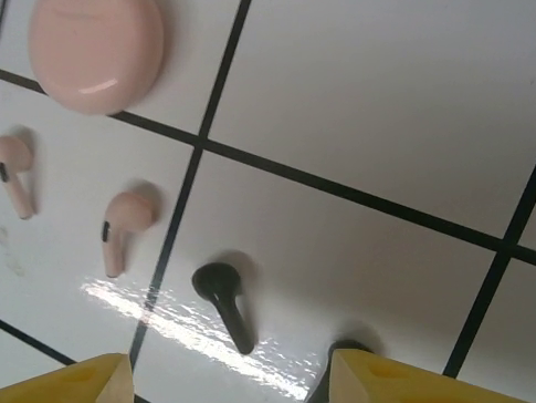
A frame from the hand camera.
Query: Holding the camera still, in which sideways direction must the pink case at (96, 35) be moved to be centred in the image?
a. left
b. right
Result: b
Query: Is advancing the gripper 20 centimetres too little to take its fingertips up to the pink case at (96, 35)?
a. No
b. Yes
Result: a
